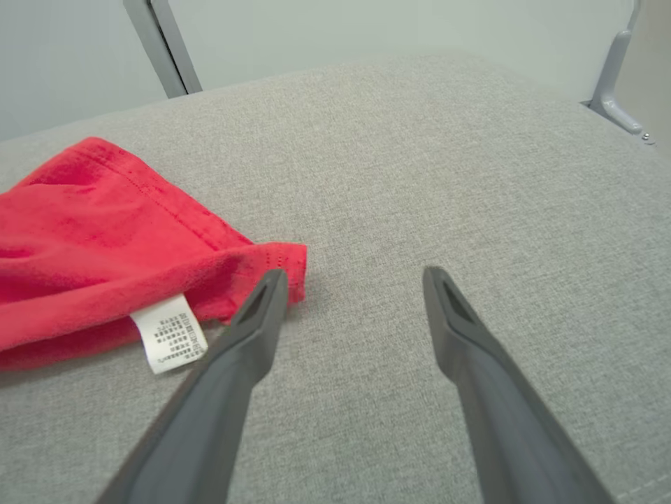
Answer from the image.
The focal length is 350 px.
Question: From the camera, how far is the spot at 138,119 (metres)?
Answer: I'd estimate 0.356 m.

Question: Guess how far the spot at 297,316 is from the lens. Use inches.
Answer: It's roughly 6.8 in from the lens.

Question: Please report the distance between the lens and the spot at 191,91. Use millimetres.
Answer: 733 mm or so.

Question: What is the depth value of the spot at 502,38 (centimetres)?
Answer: About 75.5 cm from the camera.

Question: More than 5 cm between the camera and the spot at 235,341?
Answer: Yes

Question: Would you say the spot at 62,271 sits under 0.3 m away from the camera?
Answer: Yes

